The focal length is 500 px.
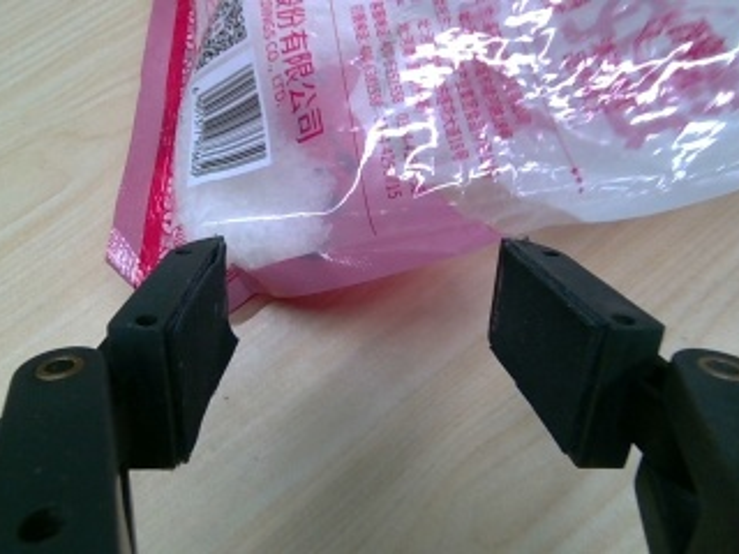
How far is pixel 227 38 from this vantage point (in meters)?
0.136

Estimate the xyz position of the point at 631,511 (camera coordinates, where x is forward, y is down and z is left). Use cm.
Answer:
(11.6, 5.2, -5.8)

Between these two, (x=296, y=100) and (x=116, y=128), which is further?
(x=116, y=128)

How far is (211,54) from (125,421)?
107 mm

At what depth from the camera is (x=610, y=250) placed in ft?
0.459

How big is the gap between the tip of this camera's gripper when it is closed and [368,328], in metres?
0.033

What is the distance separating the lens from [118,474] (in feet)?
0.182

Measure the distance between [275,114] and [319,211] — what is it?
30 millimetres

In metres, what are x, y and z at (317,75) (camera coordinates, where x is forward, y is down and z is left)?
(0.124, -0.050, 0.013)

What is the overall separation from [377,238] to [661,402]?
2.58 inches

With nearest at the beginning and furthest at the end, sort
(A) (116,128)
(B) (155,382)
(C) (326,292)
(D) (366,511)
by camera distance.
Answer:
(B) (155,382) < (D) (366,511) < (C) (326,292) < (A) (116,128)

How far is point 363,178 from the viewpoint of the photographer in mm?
116

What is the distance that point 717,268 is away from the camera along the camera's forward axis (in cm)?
13.6

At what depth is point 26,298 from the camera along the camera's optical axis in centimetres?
14.5

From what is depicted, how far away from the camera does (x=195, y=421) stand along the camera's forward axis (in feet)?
0.269

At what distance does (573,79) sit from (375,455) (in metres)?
0.100

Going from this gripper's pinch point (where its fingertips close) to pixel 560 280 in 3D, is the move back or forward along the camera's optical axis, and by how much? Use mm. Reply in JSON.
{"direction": "back", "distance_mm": 25}

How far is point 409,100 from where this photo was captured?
0.389 ft

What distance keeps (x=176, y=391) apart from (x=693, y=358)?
0.073 meters

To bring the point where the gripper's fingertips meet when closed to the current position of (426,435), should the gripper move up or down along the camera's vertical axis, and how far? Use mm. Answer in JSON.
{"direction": "down", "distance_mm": 43}

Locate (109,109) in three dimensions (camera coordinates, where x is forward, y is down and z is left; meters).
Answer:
(0.173, -0.060, 0.094)

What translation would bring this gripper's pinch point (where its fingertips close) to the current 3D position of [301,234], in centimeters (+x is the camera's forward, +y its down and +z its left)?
(1.2, -0.6, 1.3)

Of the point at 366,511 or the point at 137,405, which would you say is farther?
the point at 366,511

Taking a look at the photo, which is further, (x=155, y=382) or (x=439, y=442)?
(x=439, y=442)

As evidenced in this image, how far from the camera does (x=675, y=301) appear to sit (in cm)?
13.4

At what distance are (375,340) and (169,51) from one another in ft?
0.407

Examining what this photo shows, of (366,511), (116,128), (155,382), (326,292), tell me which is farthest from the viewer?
(116,128)
